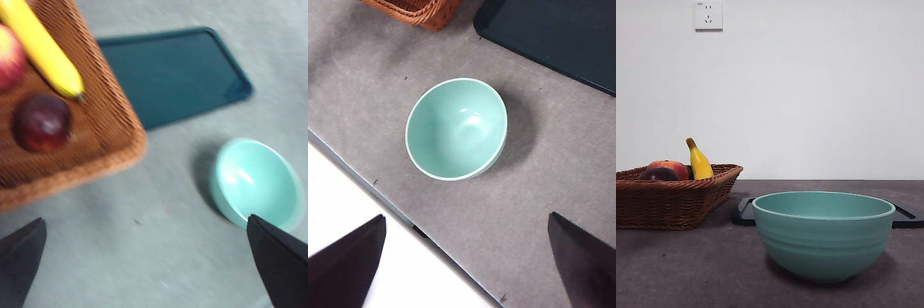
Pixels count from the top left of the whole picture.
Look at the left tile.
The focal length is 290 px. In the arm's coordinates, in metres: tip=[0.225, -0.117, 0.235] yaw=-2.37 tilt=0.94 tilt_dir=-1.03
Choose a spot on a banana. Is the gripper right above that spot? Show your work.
Banana: at (40, 46)
Going straight down, the gripper lands at: (89, 288)
Error right in the image ~ -0.090 m
Error up in the image ~ 0.253 m
Image right, in the arm's axes = (cos(yaw), sin(yaw)) = (cos(-2.37), sin(-2.37)) = (-0.717, -0.697)
Image up, in the arm's axes = (-sin(yaw), cos(yaw)) = (0.697, -0.717)
Move = error right * image right + error up * image up = -0.090 * (-0.717, -0.697) + 0.253 * (0.697, -0.717) = (0.241, -0.119) m
Target = tip + move = (0.225, -0.117) + (0.241, -0.119) = (0.466, -0.236) m
Distance to move = sqrt(0.241**2 + (-0.119)**2) = 0.269 m
Lined up (within 0.02 m)? 0.269 >= 0.02, so no
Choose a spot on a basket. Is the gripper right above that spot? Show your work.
Basket: at (123, 131)
Going straight down, the gripper lands at: (89, 288)
Error right in the image ~ 0.018 m
Error up in the image ~ 0.160 m
Image right, in the arm's axes = (cos(yaw), sin(yaw)) = (cos(-2.37), sin(-2.37)) = (-0.717, -0.697)
Image up, in the arm's axes = (-sin(yaw), cos(yaw)) = (0.697, -0.717)
Move = error right * image right + error up * image up = 0.018 * (-0.717, -0.697) + 0.160 * (0.697, -0.717) = (0.099, -0.127) m
Target = tip + move = (0.225, -0.117) + (0.099, -0.127) = (0.324, -0.244) m
Distance to move = sqrt(0.099**2 + (-0.127)**2) = 0.161 m
Lined up (within 0.02 m)? 0.161 >= 0.02, so no
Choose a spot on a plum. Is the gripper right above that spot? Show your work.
Plum: at (43, 120)
Going straight down, the gripper lands at: (89, 288)
Error right in the image ~ -0.068 m
Error up in the image ~ 0.141 m
Image right, in the arm's axes = (cos(yaw), sin(yaw)) = (cos(-2.37), sin(-2.37)) = (-0.717, -0.697)
Image up, in the arm's axes = (-sin(yaw), cos(yaw)) = (0.697, -0.717)
Move = error right * image right + error up * image up = -0.068 * (-0.717, -0.697) + 0.141 * (0.697, -0.717) = (0.147, -0.054) m
Target = tip + move = (0.225, -0.117) + (0.147, -0.054) = (0.372, -0.171) m
Distance to move = sqrt(0.147**2 + (-0.054)**2) = 0.157 m
Lined up (within 0.02 m)? 0.157 >= 0.02, so no
